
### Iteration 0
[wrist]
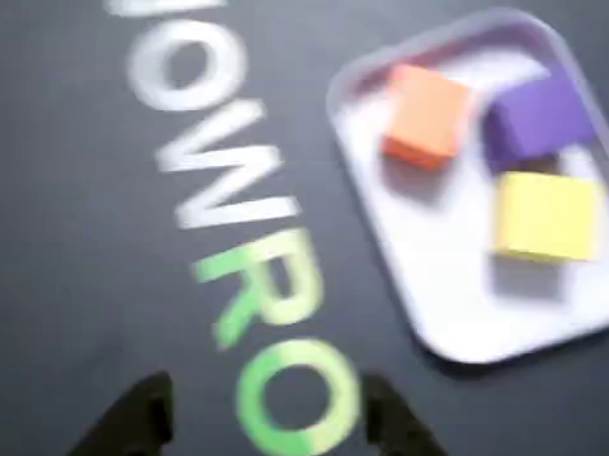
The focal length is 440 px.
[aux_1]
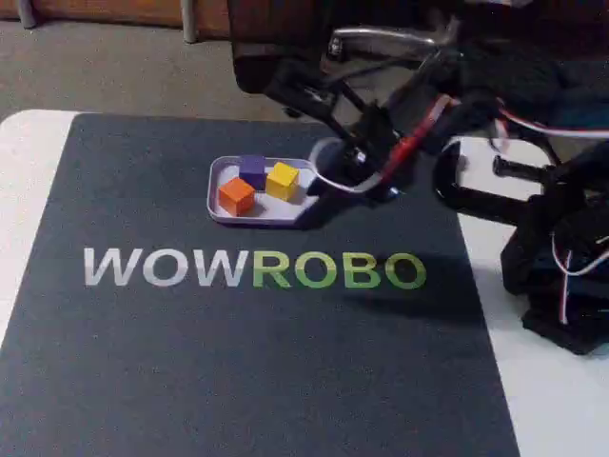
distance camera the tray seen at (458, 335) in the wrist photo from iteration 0 About 15.0 cm

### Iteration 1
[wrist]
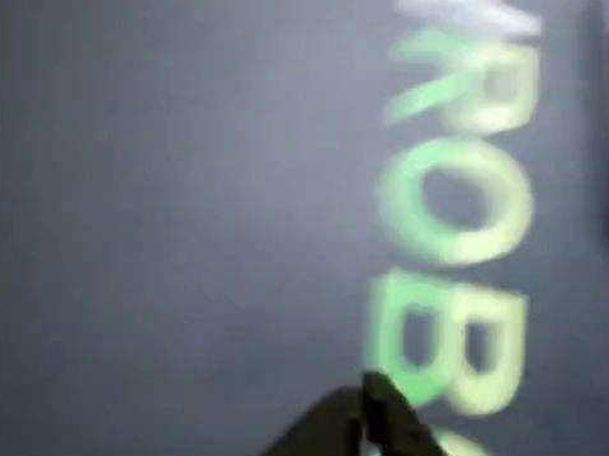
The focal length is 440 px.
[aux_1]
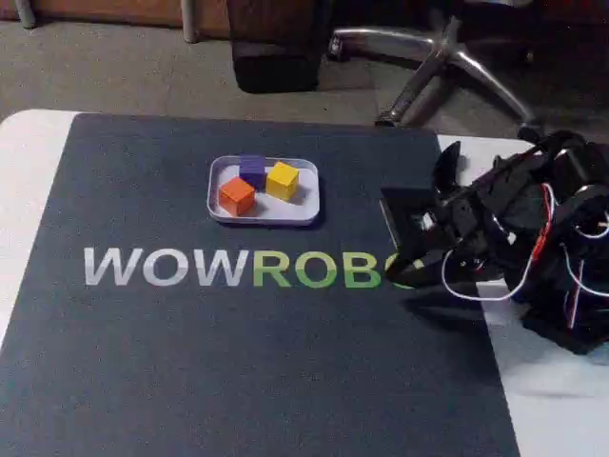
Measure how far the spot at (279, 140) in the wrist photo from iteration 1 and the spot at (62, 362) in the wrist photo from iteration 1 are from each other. About 7.7 cm
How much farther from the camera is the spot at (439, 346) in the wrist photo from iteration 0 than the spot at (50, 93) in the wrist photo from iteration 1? 3.4 cm
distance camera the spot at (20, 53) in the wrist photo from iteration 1 About 11.5 cm
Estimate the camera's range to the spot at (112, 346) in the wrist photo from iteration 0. About 15.7 cm
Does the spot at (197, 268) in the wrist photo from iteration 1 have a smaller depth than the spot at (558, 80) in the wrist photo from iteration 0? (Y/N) Y
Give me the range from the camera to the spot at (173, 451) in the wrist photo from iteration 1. About 10.5 cm
